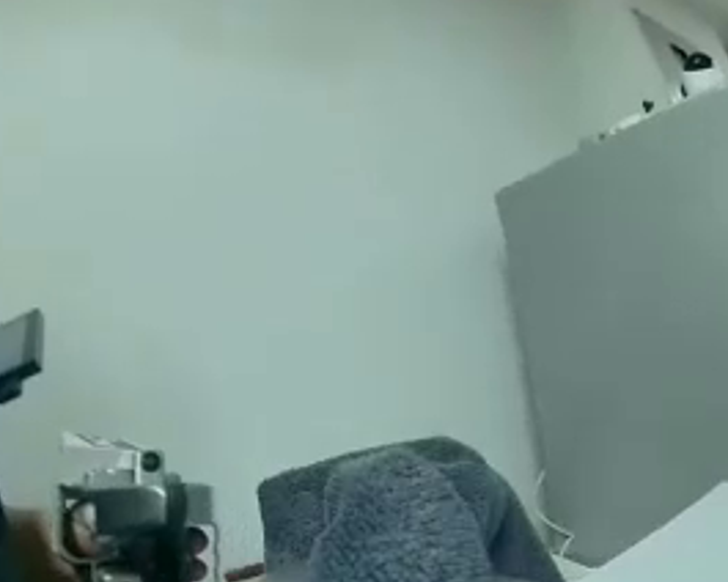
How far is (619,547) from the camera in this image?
550 millimetres

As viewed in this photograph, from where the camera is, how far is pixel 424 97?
3.168 ft

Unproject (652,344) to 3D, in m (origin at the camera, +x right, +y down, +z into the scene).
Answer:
(0.432, 0.068, 0.538)

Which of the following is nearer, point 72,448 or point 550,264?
point 72,448

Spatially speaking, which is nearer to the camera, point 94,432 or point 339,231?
point 94,432

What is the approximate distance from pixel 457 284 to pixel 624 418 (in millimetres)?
426

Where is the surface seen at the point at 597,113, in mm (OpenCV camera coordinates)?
(700, -566, 1149)

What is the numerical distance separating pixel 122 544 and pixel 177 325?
467mm

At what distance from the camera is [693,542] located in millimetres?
223

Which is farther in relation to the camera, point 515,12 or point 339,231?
point 515,12

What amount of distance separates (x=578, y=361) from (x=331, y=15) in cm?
94.9

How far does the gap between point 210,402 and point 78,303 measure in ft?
0.909

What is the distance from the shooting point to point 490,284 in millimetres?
894

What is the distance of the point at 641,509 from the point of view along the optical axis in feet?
1.729

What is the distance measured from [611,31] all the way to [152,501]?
61.43 inches

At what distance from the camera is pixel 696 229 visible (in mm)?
484

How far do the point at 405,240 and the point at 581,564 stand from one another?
2.391 ft

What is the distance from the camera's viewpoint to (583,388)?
25.16 inches

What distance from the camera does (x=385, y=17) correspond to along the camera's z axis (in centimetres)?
99.6

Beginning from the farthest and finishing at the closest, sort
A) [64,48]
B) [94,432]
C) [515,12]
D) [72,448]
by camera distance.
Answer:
1. [515,12]
2. [64,48]
3. [94,432]
4. [72,448]

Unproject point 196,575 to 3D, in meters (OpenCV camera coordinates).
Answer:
(-0.126, 0.200, 0.247)

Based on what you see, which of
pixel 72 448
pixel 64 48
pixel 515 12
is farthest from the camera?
pixel 515 12

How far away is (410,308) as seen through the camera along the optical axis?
81.7cm
